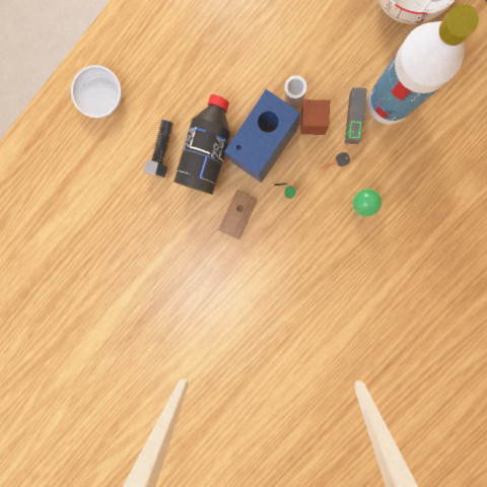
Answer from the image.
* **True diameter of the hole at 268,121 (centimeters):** 3
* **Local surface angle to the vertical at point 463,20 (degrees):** 90
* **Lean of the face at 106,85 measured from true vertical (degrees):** 89
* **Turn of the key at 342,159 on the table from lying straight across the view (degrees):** 21
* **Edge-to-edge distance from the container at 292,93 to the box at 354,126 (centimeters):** 7
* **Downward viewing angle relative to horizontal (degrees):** 82
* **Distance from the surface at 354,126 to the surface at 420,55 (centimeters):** 13
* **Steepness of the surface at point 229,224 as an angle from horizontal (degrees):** 0
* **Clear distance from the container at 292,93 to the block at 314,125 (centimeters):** 1
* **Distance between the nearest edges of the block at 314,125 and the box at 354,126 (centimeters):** 3
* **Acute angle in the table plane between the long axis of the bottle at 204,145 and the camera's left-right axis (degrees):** 73
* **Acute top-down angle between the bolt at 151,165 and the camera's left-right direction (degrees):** 74
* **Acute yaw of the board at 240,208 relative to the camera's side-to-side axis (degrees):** 65
